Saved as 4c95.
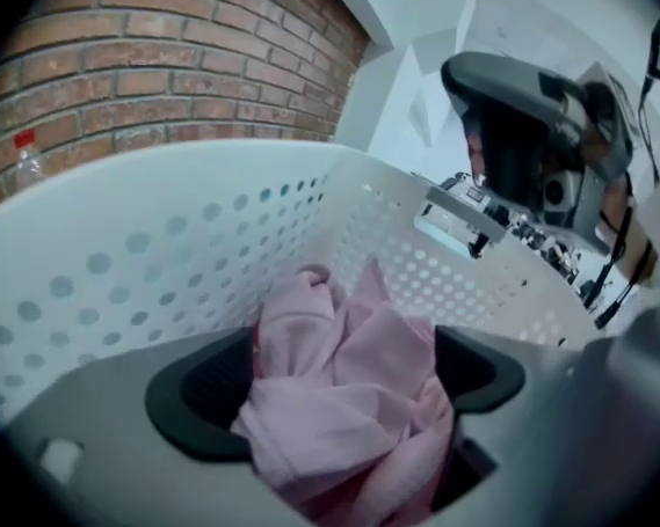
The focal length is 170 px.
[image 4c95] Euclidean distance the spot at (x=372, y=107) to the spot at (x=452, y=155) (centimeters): 504.9
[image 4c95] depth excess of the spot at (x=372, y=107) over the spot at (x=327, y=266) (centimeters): 38.0
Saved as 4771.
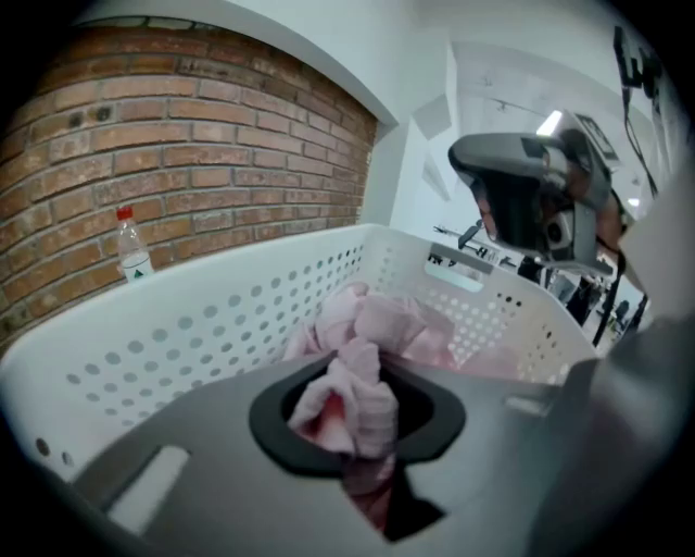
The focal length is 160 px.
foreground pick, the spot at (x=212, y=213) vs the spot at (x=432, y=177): spot at (x=212, y=213)
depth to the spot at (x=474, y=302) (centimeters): 17.7
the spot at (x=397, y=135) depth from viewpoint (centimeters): 70.2
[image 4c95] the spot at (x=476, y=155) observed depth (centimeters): 9.2
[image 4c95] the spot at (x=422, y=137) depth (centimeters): 242.9
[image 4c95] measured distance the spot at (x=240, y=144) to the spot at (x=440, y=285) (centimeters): 19.3
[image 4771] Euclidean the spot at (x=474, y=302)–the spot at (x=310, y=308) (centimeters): 19.9
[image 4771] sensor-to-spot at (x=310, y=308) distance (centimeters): 16.3
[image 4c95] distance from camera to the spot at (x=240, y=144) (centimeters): 6.0
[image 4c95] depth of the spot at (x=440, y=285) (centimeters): 15.7
